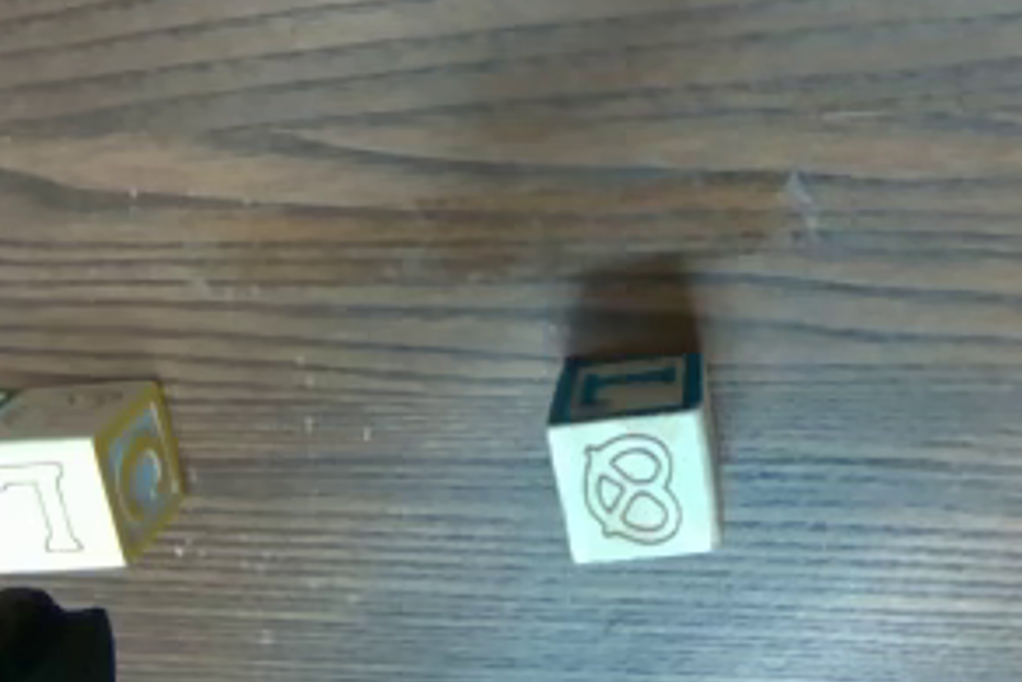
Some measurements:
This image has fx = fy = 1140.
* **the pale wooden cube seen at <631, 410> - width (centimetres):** 3
